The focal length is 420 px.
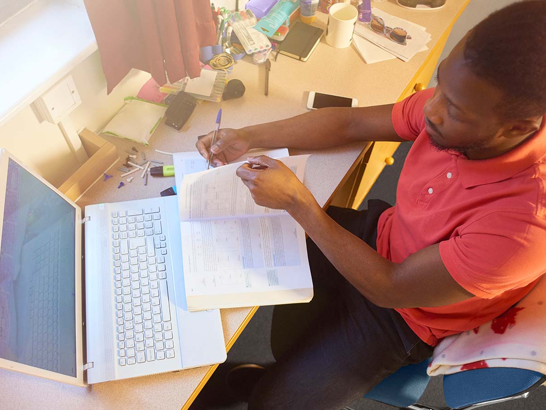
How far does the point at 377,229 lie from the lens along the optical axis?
1.24m

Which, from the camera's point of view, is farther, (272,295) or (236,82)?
(236,82)

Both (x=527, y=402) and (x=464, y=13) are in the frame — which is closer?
(x=527, y=402)

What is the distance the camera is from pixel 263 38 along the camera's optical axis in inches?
54.6

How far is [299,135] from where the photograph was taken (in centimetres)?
115

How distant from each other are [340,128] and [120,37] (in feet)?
2.05

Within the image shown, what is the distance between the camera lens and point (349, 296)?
1158 mm

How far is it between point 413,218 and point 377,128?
30cm

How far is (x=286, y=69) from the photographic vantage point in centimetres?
140

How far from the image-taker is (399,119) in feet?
3.71

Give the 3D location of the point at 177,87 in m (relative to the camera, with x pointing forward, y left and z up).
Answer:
(1.28, 0.30, 0.36)

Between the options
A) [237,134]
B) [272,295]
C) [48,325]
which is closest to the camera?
[48,325]

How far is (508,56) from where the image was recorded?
67cm

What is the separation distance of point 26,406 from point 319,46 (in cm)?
133

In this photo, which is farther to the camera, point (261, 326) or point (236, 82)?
point (261, 326)

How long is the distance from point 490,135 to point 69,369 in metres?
0.90

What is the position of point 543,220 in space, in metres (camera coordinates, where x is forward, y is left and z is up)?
(0.76, -0.49, -0.03)

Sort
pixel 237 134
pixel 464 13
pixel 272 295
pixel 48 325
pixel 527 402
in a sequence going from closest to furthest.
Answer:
pixel 48 325, pixel 272 295, pixel 237 134, pixel 527 402, pixel 464 13

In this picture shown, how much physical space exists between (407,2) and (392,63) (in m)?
0.37

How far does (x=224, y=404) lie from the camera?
59.0 inches

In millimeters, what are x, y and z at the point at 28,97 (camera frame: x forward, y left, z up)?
(913, 537, 236)

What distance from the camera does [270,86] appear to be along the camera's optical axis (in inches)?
53.1

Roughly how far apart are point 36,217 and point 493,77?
878 millimetres
